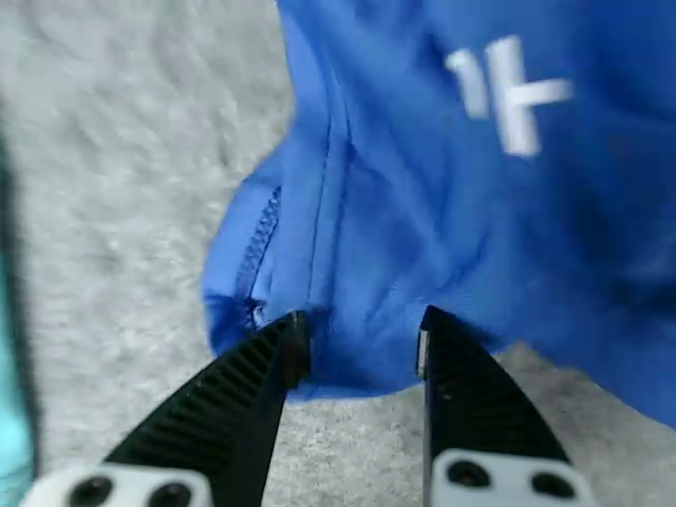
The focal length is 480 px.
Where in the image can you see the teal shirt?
[10, 350]

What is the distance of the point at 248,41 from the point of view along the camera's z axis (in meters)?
0.134

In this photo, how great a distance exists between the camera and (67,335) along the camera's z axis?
0.161 m

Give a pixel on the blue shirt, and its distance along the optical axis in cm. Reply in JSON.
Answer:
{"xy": [444, 189], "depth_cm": 13.6}

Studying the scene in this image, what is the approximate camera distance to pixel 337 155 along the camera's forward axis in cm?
13.3

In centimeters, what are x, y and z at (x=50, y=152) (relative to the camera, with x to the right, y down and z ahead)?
(-8.1, -2.8, 14.2)

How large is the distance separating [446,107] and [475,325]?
6.1 centimetres

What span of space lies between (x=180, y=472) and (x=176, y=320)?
89mm

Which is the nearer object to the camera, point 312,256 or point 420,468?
point 312,256

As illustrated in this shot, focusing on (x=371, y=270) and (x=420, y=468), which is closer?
(x=371, y=270)

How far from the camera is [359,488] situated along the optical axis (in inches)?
7.25

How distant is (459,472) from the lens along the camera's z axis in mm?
76

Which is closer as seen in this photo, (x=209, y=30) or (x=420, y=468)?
(x=209, y=30)

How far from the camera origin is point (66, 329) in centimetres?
16.0

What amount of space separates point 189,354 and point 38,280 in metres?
0.053

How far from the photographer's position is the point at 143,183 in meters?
0.145

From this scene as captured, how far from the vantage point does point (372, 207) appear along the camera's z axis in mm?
138

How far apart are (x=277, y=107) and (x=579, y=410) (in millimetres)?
149

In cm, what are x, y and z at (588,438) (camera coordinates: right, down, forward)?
(9.8, 7.1, 17.9)
